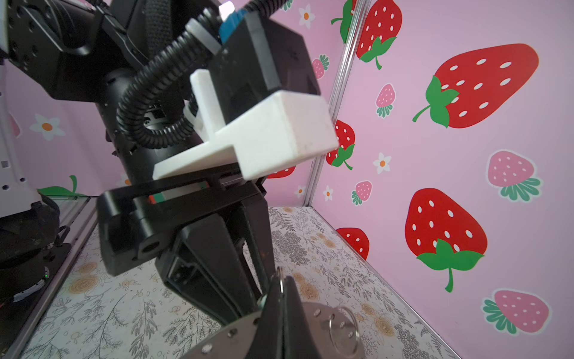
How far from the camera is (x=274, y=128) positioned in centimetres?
6.1

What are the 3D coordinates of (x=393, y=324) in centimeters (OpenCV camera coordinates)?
(24.8, 31.6, 45.2)

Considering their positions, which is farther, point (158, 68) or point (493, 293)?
point (493, 293)

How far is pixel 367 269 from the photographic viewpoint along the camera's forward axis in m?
0.604

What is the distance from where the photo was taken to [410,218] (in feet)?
1.823

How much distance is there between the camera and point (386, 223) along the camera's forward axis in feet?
2.019

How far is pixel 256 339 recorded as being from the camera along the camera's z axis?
0.061 metres

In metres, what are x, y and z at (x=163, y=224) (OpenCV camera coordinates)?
(-0.056, 0.022, 0.093)

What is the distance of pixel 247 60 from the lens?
6.3cm

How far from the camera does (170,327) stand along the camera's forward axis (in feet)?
1.127

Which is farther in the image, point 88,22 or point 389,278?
point 389,278

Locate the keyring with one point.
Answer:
(330, 320)

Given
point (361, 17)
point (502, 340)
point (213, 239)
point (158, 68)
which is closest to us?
point (158, 68)

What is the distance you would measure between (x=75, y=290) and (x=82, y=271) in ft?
0.142

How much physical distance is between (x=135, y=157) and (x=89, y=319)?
0.379 metres

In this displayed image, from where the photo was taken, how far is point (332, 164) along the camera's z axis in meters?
0.835

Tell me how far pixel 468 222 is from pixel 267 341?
57.1 cm

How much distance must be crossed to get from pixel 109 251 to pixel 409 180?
25.26 inches
